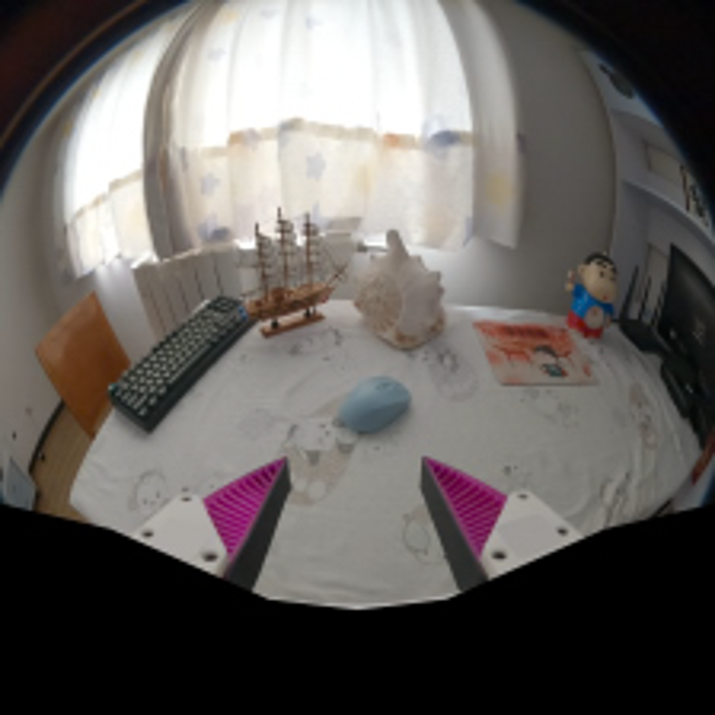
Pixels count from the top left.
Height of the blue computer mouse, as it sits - 1.5 in
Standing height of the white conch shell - 5.7 in
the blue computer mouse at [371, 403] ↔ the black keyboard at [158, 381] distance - 12.9 in
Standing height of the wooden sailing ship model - 7.3 in
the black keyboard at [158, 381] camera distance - 13.8 in
